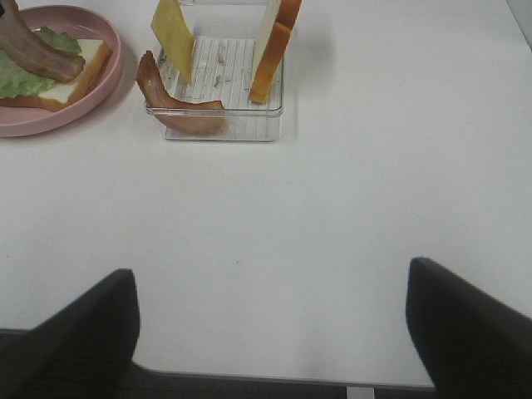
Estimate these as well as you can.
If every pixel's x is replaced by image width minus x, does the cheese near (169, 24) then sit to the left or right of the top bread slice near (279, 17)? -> Right
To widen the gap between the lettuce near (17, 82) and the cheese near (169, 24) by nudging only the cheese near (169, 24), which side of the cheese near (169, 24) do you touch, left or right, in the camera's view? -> Left
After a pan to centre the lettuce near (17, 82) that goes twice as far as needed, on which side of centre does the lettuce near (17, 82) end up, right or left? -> Right
